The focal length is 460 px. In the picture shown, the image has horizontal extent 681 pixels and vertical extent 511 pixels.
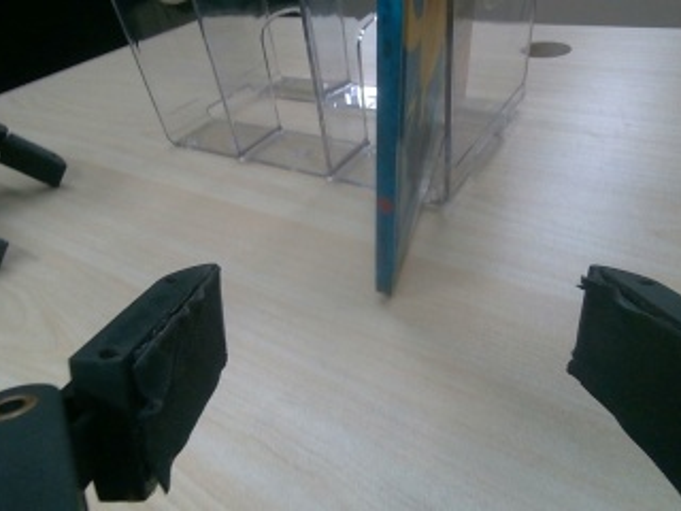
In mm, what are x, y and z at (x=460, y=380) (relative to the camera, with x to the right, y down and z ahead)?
(48, 49, 181)

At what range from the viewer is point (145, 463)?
0.068 meters

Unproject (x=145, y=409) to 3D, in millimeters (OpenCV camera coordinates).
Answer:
(-28, 22, 67)

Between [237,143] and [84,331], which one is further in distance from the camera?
[237,143]

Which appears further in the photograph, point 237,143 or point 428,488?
point 237,143

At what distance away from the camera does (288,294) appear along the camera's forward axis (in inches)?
9.08

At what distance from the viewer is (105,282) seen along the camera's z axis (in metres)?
0.262

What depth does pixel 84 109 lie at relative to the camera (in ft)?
1.554

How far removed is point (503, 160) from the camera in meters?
0.297

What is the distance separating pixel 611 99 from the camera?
344 mm

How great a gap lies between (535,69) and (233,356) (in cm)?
36.5

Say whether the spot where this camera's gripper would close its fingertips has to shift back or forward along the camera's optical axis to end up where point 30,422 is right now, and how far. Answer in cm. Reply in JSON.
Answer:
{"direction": "back", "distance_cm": 5.5}

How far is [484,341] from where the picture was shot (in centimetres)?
19.4

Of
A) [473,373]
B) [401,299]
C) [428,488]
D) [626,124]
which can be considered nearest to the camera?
[428,488]

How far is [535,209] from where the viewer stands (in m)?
0.255

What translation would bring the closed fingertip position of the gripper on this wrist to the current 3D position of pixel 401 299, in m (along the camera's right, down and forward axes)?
(0.016, 0.012, 0.106)

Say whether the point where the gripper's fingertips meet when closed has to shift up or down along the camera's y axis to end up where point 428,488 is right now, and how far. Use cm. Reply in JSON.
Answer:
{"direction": "down", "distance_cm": 6.9}

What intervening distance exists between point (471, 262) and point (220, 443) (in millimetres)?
141

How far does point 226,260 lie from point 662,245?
22.6 centimetres

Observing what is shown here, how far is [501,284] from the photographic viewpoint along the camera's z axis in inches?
8.50

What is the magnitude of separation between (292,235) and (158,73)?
0.175 m

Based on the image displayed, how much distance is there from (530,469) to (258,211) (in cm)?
20.6

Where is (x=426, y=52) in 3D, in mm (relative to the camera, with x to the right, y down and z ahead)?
(34, -79, 179)

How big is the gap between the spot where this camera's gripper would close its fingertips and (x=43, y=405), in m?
0.073

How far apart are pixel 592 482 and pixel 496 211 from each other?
149 millimetres

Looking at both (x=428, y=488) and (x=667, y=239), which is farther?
(x=667, y=239)

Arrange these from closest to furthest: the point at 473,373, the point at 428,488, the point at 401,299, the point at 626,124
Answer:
the point at 428,488 < the point at 473,373 < the point at 401,299 < the point at 626,124
